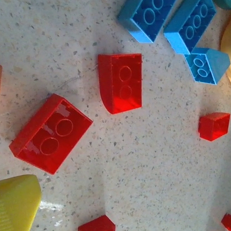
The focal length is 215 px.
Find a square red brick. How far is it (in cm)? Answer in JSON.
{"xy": [50, 133], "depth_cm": 14.7}
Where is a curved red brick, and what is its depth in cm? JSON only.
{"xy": [121, 82], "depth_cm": 17.6}
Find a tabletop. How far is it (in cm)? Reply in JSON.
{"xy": [147, 163], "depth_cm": 25.3}
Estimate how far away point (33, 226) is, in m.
0.17
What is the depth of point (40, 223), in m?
0.18
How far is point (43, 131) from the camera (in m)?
0.14
